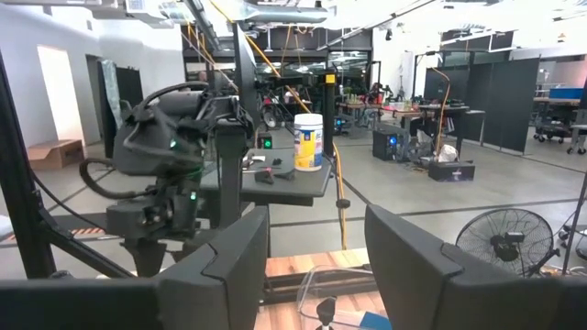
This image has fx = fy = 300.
Query: Tell me the distance from the viewpoint to the spot at pixel (x=415, y=182).
Result: 393 cm
Query: Work out how far the spot at pixel (x=17, y=50) is from the spot at pixel (x=351, y=77).
Result: 569 cm
Query: Under 1000 cm from the camera, the spot at pixel (x=17, y=50)? Answer yes or no.
Result: Yes
Query: which one is more distant the spot at pixel (x=441, y=24) or the spot at pixel (x=351, y=77)
Result: The spot at pixel (x=351, y=77)
Query: distance from camera to the spot at pixel (x=400, y=24)?
Result: 542 cm
Query: What's the depth to the spot at pixel (x=153, y=122)?
Result: 33 cm
Query: At what distance from the camera does the spot at pixel (x=490, y=192) appear?
Result: 351 cm
